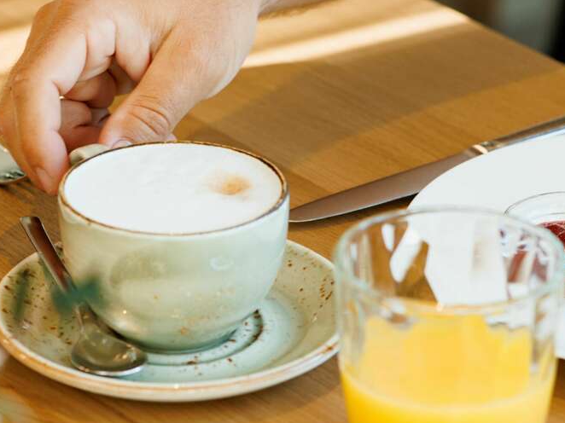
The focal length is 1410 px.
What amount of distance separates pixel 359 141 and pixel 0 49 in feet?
1.10

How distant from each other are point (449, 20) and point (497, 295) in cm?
62

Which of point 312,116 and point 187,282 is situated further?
point 312,116

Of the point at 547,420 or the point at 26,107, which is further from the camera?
the point at 26,107

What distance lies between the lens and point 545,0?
3.38 metres

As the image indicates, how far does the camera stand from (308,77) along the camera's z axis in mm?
1101

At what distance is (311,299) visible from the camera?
2.48 ft

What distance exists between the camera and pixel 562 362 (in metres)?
0.73

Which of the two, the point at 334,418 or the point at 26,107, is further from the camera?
the point at 26,107

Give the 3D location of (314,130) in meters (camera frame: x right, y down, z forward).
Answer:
(0.02, -0.06, 1.01)

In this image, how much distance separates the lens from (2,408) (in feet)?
1.63

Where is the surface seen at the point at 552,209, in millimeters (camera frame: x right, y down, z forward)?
(160, -1, 834)

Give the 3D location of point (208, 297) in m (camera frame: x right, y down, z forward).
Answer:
(-0.04, 0.04, 0.67)

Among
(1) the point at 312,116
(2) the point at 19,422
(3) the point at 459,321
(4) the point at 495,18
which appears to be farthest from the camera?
(4) the point at 495,18

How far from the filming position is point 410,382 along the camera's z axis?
587 millimetres

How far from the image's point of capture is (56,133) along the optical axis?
86 cm

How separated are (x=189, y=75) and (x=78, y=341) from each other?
0.85 ft

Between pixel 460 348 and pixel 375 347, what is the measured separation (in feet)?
0.12

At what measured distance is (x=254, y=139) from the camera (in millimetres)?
1001

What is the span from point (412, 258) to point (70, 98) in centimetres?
39

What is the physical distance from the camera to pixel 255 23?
3.23 ft

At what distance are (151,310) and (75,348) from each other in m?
0.05

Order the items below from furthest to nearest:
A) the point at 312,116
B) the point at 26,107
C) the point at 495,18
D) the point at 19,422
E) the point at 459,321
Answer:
the point at 495,18 → the point at 312,116 → the point at 26,107 → the point at 19,422 → the point at 459,321
